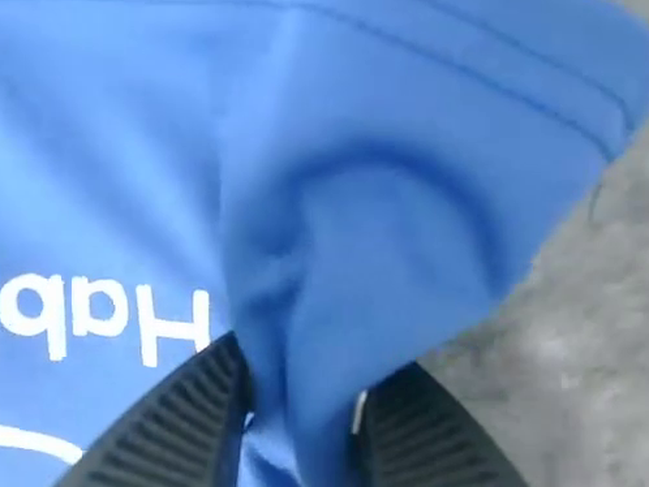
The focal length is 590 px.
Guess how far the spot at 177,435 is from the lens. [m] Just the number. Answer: 0.095
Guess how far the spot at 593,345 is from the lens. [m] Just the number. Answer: 0.143
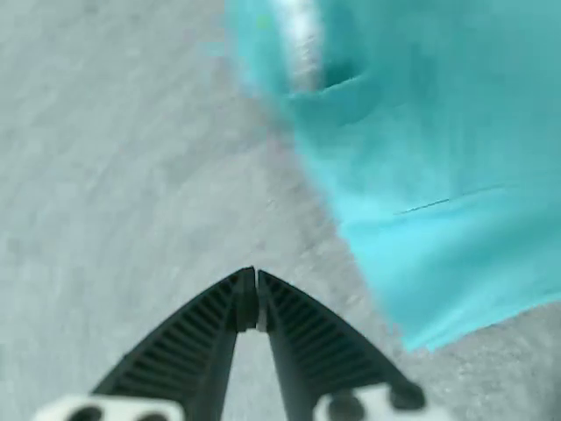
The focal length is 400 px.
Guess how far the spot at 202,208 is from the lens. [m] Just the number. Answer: 0.222
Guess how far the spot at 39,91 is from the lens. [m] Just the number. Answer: 0.206
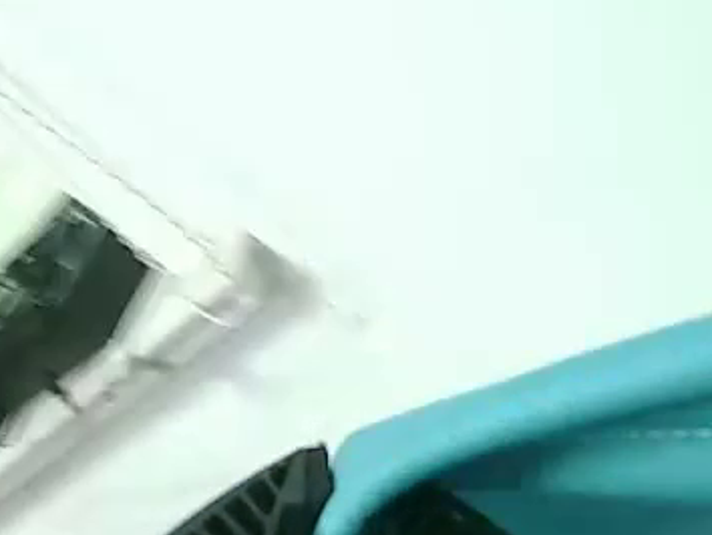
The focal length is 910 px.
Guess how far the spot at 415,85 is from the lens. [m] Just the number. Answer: 0.466
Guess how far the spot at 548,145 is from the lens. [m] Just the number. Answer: 0.481
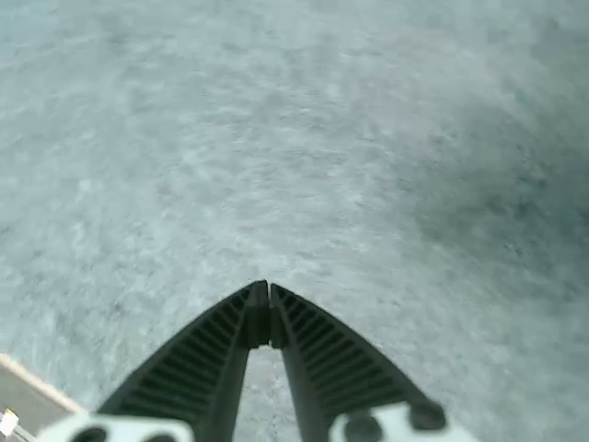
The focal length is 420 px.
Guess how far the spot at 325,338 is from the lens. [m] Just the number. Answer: 0.103
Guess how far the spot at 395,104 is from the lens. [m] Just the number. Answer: 0.202
